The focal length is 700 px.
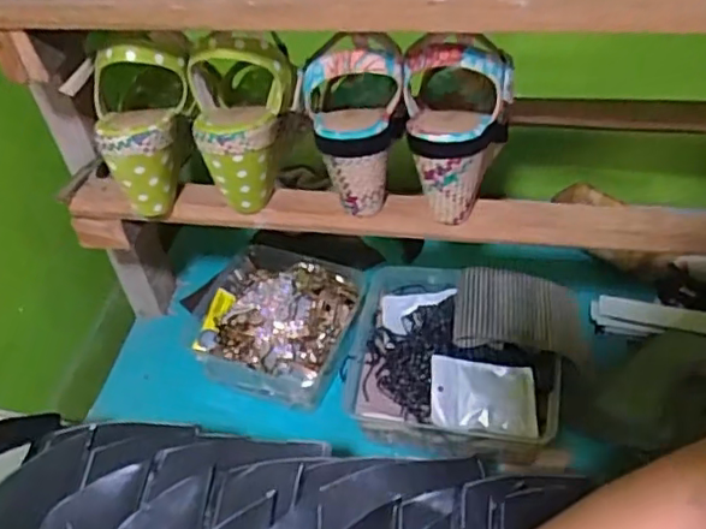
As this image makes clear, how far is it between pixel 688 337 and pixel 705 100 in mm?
239

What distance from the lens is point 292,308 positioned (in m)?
0.74

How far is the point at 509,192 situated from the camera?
0.95 metres

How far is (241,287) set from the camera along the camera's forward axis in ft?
2.65

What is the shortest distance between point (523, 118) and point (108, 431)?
464 millimetres

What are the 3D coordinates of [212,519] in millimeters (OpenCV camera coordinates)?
(-101, 182, 520)

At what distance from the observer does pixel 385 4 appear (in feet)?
1.45

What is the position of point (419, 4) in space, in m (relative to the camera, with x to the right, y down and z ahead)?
(0.042, -0.166, 0.439)

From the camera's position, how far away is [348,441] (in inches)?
28.06

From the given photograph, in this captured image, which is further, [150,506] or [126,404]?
[126,404]

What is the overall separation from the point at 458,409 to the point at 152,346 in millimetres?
371

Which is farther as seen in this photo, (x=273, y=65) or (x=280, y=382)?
(x=280, y=382)

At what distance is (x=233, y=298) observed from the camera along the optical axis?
2.560ft

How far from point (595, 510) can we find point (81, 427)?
404 millimetres

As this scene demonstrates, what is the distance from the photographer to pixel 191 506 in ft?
1.72

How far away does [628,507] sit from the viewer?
334 mm

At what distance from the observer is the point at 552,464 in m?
0.68

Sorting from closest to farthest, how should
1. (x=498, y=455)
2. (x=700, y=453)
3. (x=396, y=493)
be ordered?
(x=700, y=453) < (x=396, y=493) < (x=498, y=455)

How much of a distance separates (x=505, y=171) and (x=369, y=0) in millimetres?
504

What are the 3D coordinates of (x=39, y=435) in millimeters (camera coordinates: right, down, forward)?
(-251, 136, 574)

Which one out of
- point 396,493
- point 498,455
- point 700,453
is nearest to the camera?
point 700,453

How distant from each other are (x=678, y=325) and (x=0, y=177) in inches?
27.31

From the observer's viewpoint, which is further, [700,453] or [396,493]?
[396,493]
